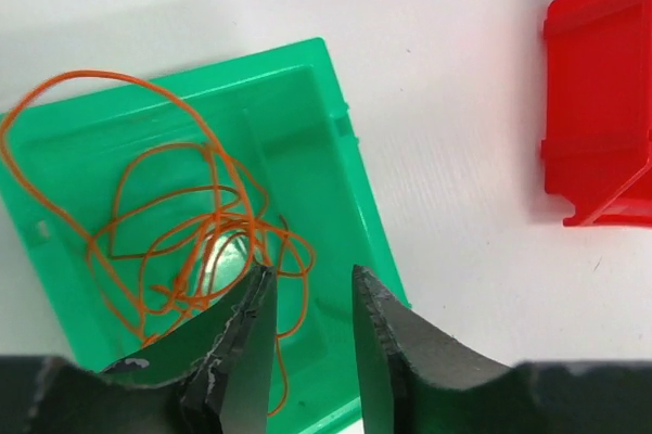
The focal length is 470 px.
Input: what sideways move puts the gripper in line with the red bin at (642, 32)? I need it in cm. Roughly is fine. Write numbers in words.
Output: Right twenty centimetres
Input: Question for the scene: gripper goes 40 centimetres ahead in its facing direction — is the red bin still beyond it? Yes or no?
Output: No
